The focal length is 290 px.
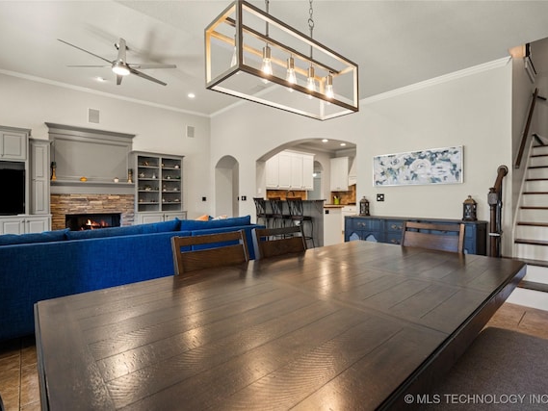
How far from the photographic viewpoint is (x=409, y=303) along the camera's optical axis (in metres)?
1.08

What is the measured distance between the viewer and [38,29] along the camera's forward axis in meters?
3.73

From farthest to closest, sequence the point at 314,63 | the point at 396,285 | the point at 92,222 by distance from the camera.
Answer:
the point at 92,222 → the point at 314,63 → the point at 396,285

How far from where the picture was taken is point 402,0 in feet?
8.18

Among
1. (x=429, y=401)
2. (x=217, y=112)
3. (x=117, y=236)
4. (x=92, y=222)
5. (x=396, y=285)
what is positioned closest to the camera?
(x=429, y=401)

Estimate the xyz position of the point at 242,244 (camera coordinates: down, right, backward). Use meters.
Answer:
(0.24, -0.20, -1.80)

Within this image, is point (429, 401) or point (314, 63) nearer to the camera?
point (429, 401)

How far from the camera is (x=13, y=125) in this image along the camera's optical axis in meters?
5.04

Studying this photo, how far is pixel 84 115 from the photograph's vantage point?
5.77m

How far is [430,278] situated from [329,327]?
771 millimetres

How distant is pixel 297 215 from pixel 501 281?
4586 millimetres

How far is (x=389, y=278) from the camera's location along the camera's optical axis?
140cm

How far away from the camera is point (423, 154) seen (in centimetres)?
404

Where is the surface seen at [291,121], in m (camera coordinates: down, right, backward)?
(-1.61, 0.33, -5.52)

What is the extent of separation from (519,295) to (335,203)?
21.5 ft

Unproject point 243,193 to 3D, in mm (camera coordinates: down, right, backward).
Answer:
(-266, -706, -6555)

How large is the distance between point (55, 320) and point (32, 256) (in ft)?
5.49

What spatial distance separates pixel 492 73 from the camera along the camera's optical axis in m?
3.49

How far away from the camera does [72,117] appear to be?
564cm

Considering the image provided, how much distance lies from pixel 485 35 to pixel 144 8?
10.8ft

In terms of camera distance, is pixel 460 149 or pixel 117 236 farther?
pixel 460 149

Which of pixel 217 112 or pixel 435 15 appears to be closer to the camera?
pixel 435 15

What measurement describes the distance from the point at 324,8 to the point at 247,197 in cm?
434
